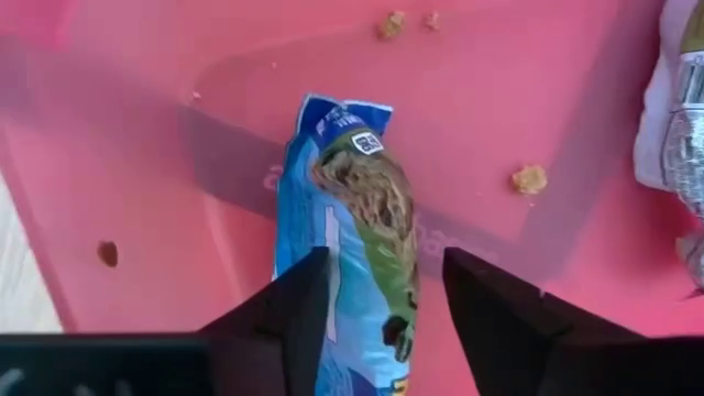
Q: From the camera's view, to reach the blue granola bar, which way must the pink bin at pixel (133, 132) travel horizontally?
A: right
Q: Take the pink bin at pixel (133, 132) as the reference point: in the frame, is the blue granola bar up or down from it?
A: down
